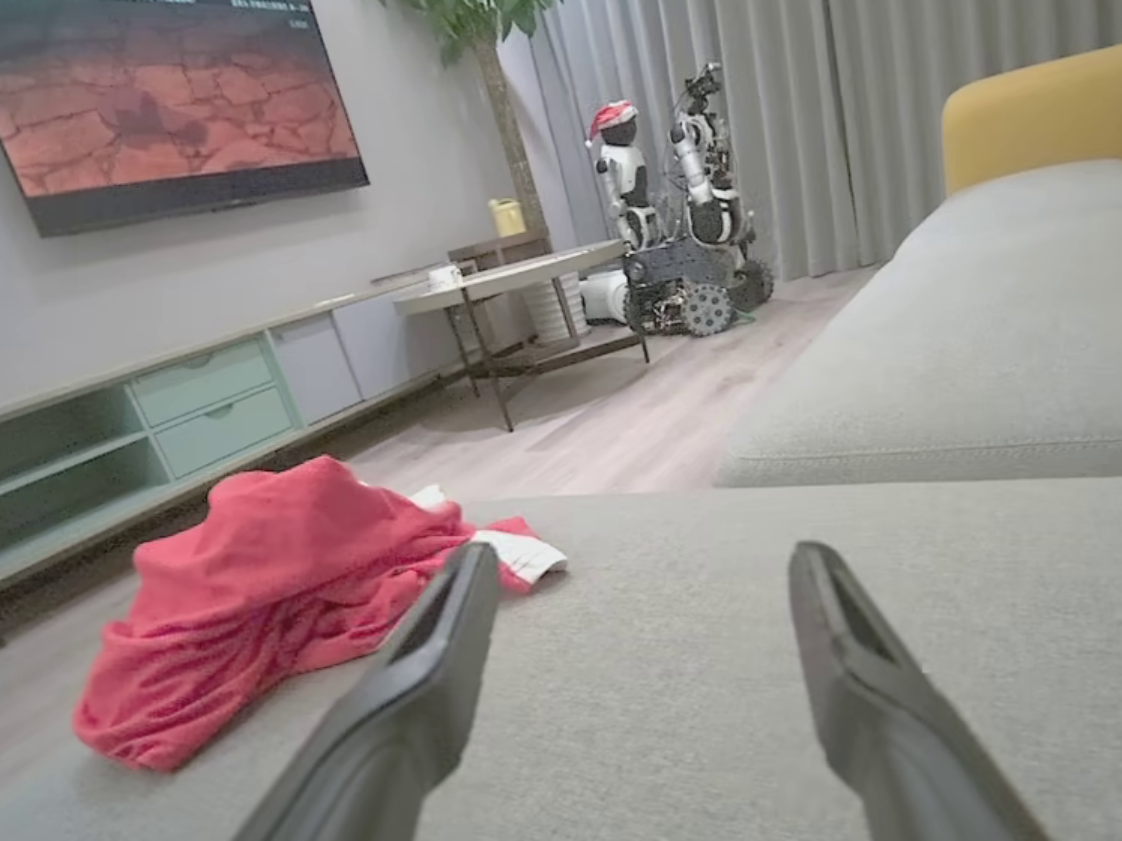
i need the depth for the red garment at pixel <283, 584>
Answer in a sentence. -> As far as I can tell, the red garment at pixel <283, 584> is 40.5 cm from the camera.
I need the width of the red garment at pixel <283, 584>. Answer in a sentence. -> The physical width of the red garment at pixel <283, 584> comes out to 10.3 cm.
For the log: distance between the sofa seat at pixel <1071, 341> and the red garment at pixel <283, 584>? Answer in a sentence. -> The distance of the sofa seat at pixel <1071, 341> from the red garment at pixel <283, 584> is about 67.8 cm.
